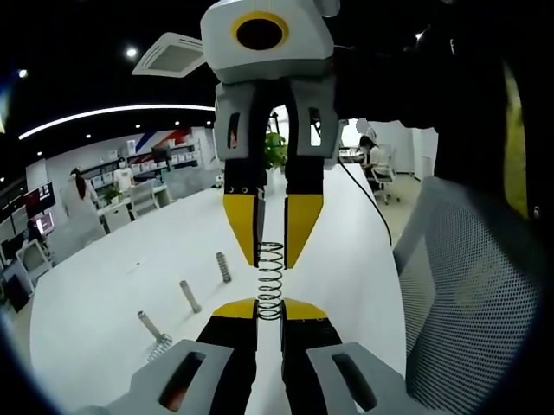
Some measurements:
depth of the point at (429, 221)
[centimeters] Along the camera's viewing axis, the point at (429, 221) is 22.7 cm out.
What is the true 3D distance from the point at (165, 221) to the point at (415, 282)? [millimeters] The distance separating the point at (165, 221) and the point at (415, 282) is roughly 898 mm.
